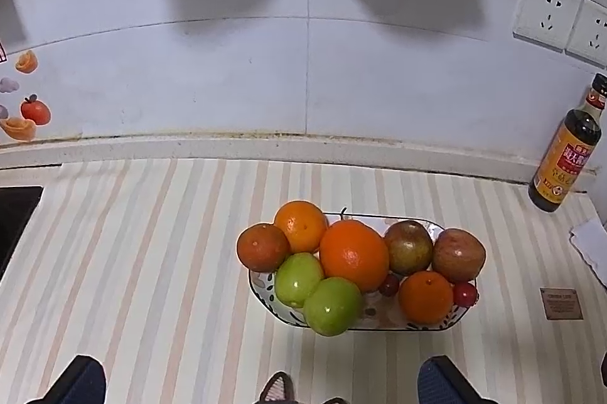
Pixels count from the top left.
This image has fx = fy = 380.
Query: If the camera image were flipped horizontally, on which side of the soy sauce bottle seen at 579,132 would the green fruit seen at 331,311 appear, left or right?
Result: right
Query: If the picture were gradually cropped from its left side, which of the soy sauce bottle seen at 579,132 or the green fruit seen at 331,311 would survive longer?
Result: the soy sauce bottle
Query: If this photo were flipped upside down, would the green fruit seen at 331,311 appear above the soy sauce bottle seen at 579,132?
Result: yes
